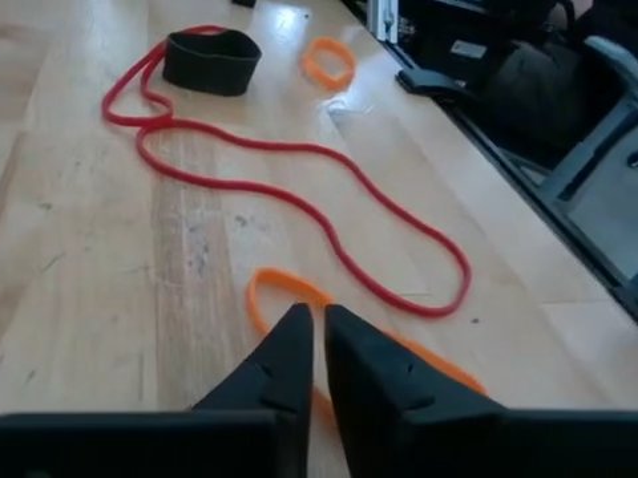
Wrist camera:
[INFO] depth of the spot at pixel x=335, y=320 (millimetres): 96
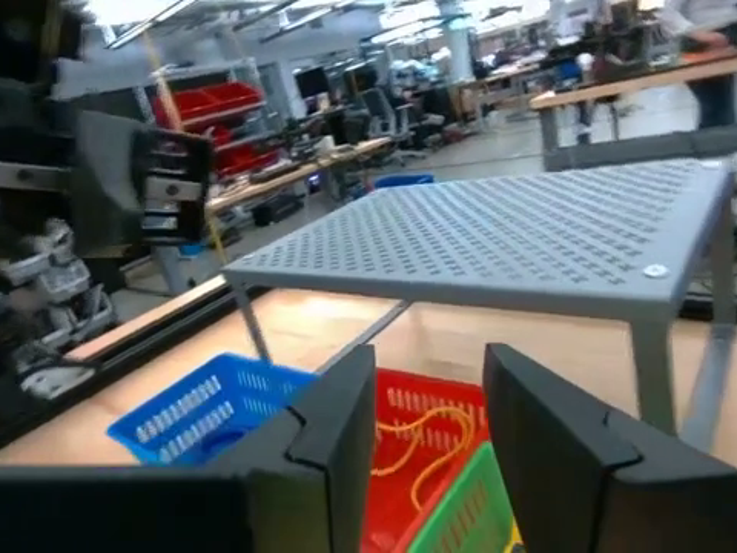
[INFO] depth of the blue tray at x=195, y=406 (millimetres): 421
